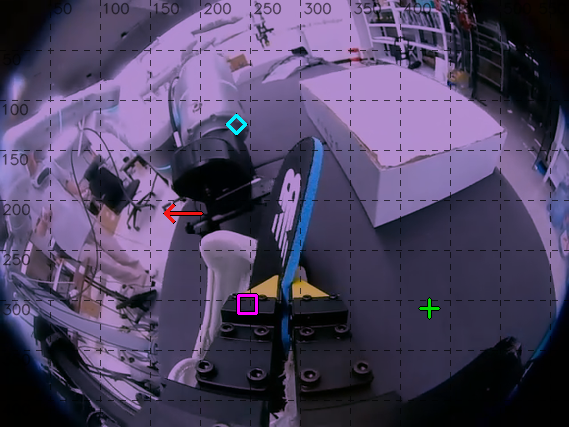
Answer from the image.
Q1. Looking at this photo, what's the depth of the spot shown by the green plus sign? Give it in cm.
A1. ~14.2 cm.

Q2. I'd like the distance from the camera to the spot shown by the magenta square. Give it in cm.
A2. ~7.9 cm.

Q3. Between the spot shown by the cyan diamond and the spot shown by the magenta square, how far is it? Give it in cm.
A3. ~21.6 cm.

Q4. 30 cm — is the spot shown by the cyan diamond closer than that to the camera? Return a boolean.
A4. True

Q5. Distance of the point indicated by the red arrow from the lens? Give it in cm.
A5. ~192.6 cm.

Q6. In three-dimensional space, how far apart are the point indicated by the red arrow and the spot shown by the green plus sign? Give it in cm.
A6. ~239.5 cm.

